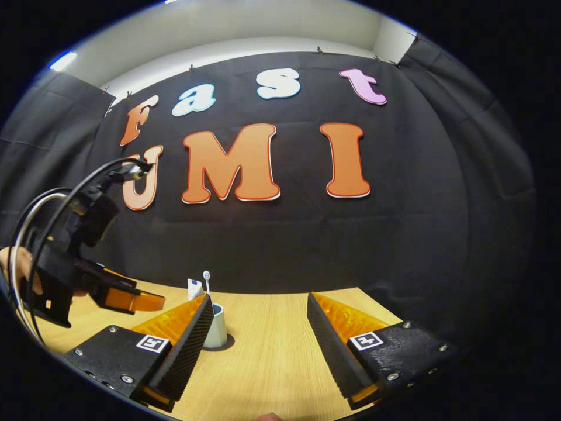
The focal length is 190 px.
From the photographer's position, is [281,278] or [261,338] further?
[281,278]

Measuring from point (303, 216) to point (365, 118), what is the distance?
0.494 meters

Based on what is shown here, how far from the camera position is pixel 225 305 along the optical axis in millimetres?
551

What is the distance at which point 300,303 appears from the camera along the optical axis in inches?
21.88

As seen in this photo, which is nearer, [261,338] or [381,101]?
[261,338]

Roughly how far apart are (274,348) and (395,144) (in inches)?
32.10

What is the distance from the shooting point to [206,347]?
291 millimetres

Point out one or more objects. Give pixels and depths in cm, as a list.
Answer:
- cup (217,327): 31.0 cm

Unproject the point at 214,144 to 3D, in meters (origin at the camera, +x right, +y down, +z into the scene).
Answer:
(-0.245, -0.290, 0.647)

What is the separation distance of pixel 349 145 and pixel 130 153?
3.394 ft

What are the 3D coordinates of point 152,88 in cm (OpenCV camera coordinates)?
(-75.1, -88.2, 70.2)

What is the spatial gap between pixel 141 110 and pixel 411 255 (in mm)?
1559

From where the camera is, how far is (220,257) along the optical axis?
664mm

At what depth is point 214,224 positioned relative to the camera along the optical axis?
2.165ft

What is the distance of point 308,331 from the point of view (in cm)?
37.6

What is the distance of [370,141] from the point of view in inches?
23.02

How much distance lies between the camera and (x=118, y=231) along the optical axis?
71.3 centimetres

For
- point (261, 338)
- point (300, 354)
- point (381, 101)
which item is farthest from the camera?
point (381, 101)
